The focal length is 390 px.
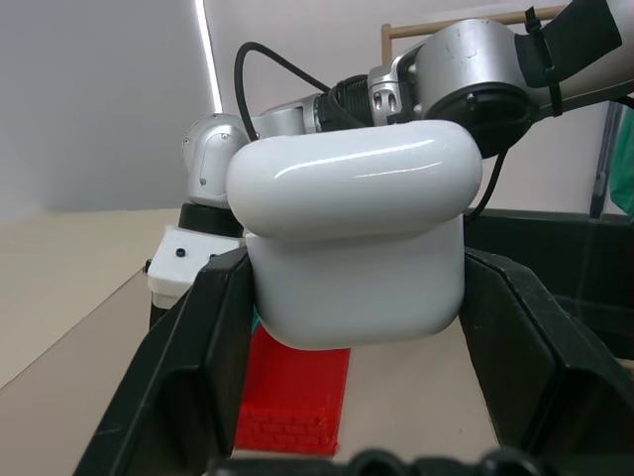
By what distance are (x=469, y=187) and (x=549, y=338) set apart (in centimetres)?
3.0

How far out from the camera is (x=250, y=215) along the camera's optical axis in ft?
0.256

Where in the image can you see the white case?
[356, 233]

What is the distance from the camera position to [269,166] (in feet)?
0.249

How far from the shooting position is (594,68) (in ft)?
0.735

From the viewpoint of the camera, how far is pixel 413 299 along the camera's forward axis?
8.8cm

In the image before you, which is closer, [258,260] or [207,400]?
[207,400]

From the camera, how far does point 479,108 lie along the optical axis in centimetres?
22.8

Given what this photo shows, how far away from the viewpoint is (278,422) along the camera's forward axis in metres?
0.231

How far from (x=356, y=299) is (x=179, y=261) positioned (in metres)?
0.166

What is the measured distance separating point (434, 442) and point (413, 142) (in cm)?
22.1

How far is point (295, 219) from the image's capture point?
2.99 inches

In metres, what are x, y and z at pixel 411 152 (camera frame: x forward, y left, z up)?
(0.074, -0.018, 0.017)

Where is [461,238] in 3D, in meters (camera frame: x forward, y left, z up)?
(0.087, -0.032, 0.000)

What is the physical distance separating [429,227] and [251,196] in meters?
0.037

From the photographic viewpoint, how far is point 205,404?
0.064 m

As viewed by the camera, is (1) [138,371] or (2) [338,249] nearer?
(1) [138,371]

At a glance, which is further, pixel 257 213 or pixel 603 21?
pixel 603 21
